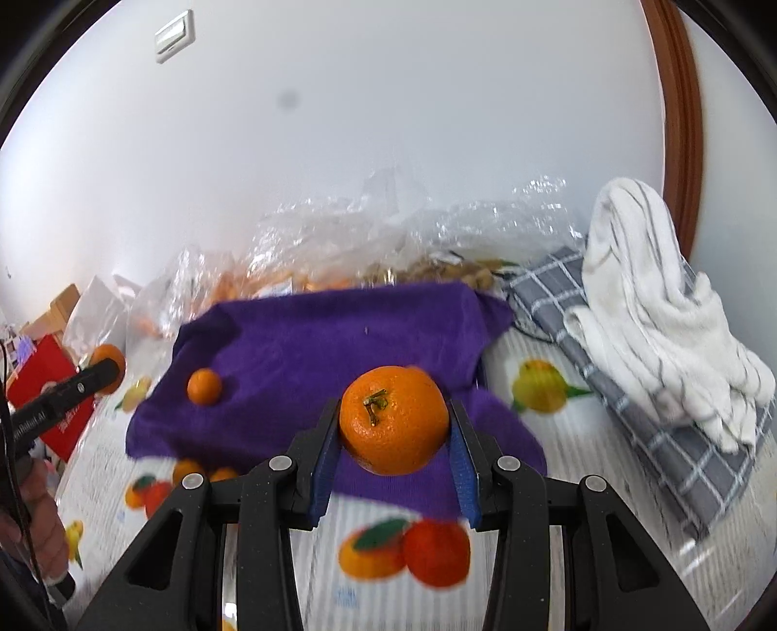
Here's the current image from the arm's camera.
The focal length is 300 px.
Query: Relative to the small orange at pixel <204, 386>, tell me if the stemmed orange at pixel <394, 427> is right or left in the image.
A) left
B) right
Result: B
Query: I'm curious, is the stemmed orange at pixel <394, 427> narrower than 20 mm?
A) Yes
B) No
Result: B
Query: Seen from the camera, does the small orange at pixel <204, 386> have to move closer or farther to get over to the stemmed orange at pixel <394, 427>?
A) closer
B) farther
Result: A
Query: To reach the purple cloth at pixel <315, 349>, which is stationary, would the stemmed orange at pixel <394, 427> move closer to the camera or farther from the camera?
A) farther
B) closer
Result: A
